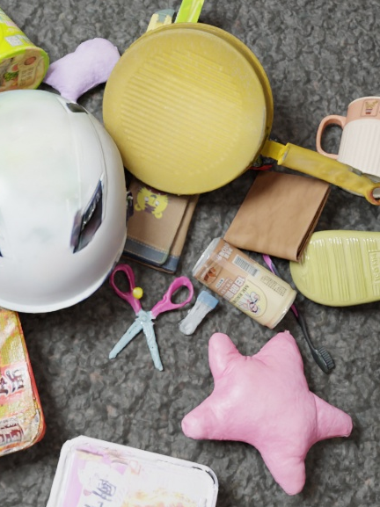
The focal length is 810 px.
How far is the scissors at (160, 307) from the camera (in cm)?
94.7
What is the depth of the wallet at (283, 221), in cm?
98.4
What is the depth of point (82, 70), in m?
0.993
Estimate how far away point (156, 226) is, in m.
0.961
